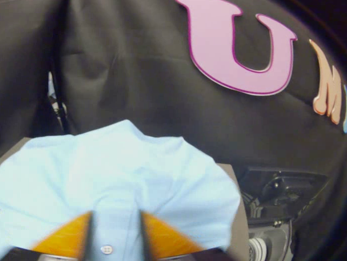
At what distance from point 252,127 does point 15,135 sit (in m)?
0.54

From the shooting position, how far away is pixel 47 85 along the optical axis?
0.878 feet

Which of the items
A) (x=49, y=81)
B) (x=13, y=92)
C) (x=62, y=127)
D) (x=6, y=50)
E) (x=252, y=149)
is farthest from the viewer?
(x=252, y=149)

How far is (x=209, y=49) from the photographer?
0.999ft

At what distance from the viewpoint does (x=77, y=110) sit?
34.9cm

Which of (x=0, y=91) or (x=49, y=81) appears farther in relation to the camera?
(x=49, y=81)

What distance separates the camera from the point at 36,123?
0.25 metres

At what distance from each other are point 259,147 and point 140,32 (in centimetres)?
45.0

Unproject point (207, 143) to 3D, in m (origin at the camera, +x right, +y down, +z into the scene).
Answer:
(0.094, 0.039, 0.446)

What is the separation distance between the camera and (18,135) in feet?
0.67

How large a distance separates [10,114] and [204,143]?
1.491 feet

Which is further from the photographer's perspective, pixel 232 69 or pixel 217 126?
pixel 217 126

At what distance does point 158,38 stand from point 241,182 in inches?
21.90

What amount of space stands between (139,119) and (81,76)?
187mm

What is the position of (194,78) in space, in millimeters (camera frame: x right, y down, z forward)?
(54, -131, 346)

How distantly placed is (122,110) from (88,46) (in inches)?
7.78

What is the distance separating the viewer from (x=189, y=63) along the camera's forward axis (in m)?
0.33

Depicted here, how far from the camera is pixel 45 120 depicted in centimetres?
27.6

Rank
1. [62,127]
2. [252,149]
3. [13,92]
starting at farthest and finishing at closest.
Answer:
[252,149] → [62,127] → [13,92]

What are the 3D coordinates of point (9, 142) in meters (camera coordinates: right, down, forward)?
(-0.285, 0.012, 0.181)

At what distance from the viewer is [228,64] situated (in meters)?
0.32

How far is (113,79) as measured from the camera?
1.107 feet

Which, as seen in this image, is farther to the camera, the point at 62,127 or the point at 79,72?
the point at 62,127
